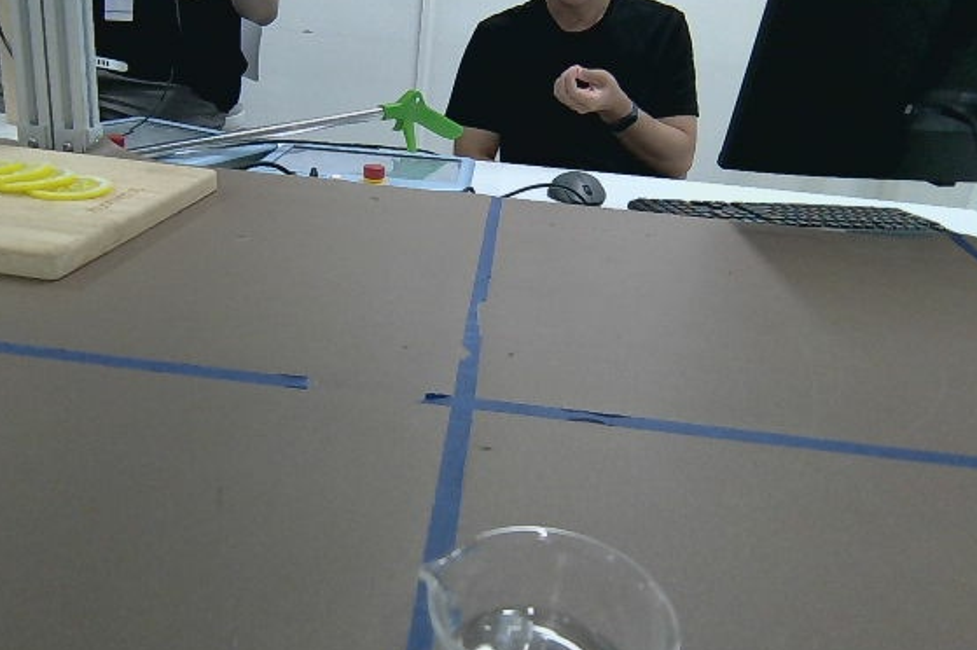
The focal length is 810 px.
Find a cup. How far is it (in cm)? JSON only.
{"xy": [558, 633], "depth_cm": 19.0}
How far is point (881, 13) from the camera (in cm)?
72.5
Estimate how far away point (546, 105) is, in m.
1.62
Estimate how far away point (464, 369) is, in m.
0.40
